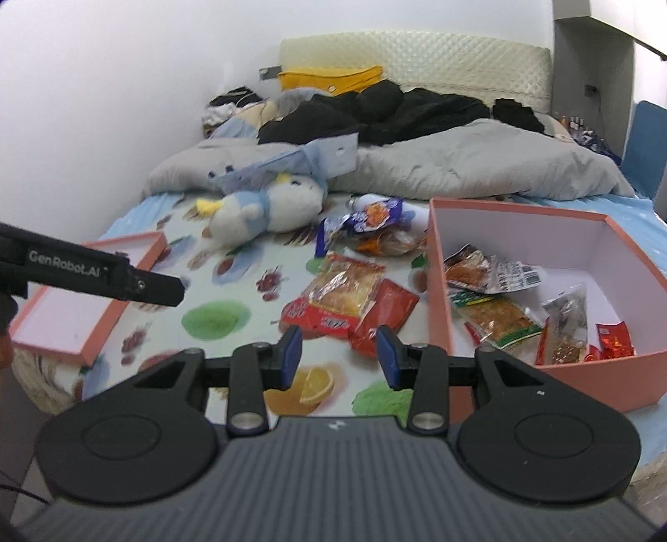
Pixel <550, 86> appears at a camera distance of 1451 millimeters.
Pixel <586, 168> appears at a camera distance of 630 millimeters.
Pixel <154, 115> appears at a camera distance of 1317 millimeters.
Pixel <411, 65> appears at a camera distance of 1623 millimeters.
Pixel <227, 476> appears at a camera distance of 40 millimeters.
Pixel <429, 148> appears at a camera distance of 761 millimeters.
